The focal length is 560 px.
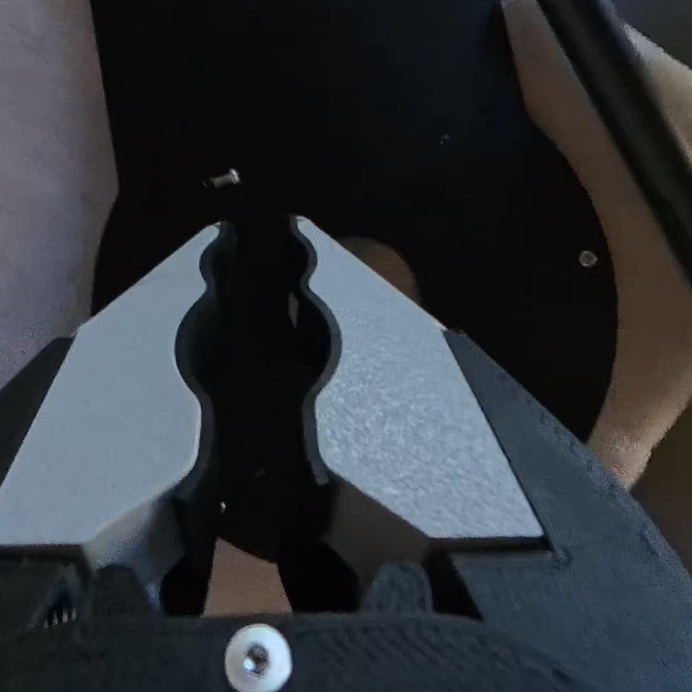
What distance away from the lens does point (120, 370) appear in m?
0.085

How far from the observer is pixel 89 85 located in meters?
0.162

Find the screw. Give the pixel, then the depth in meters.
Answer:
(222, 180), 0.164 meters

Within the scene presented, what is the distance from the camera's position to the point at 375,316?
0.101m

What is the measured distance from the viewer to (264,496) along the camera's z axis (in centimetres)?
16.8

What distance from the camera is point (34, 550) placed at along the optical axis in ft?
0.204

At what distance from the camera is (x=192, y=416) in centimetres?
8.0

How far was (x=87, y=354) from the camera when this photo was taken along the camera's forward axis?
0.087m

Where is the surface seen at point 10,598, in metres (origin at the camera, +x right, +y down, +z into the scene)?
(-0.036, 0.026, 0.058)

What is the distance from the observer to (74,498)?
0.067 meters

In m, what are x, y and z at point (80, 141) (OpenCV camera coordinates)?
(-0.088, -0.067, 0.163)
